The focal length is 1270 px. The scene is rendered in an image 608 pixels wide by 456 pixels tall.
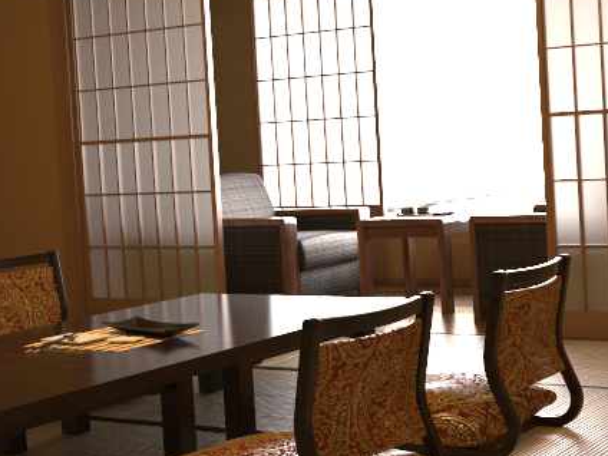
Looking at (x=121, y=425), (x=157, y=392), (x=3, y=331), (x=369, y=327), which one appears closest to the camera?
(x=369, y=327)

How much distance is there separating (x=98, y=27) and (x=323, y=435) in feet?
28.3

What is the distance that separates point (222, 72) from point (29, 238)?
1959 millimetres

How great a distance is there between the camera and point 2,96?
7.60 metres

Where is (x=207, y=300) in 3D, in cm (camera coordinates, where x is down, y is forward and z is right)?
(28, 489, -37)

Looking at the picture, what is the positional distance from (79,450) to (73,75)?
11.7ft

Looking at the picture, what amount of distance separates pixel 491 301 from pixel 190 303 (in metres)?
1.59

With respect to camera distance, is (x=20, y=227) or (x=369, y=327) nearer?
(x=369, y=327)

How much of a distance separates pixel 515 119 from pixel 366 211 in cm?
698

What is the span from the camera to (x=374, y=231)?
6.86 m

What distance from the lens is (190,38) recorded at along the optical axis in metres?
10.5

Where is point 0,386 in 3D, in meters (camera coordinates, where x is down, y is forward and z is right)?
(0.41, 3.33, -0.78)

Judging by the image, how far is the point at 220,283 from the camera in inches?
267

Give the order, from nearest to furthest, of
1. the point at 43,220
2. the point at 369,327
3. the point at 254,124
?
the point at 369,327
the point at 43,220
the point at 254,124

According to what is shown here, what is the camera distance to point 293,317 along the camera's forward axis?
14.0 feet

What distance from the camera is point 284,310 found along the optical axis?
14.6 ft

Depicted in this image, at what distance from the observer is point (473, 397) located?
149 inches

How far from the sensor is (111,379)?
333 centimetres

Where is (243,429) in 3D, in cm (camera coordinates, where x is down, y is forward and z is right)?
(61, 392, -18)

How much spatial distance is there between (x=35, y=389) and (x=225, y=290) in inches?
140

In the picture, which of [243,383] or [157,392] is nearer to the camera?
[157,392]

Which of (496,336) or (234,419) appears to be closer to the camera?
(496,336)

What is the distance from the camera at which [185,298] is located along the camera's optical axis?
4.98 metres
